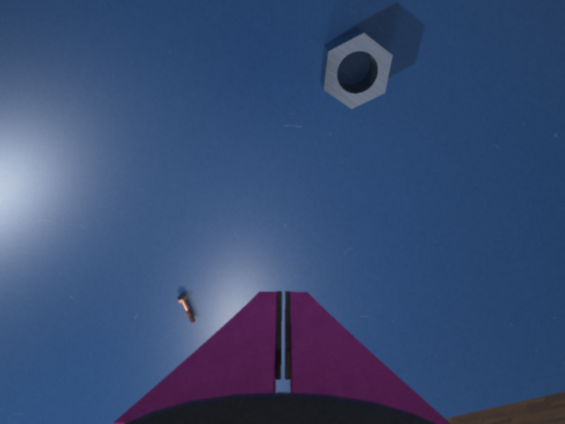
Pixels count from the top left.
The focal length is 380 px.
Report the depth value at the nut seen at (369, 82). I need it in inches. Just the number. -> 7.9
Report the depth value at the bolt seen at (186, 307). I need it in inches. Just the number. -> 11.7
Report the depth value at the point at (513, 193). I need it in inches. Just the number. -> 10.0
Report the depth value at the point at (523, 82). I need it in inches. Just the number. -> 8.5
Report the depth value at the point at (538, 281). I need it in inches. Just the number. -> 11.8
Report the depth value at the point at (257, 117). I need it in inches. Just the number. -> 8.7
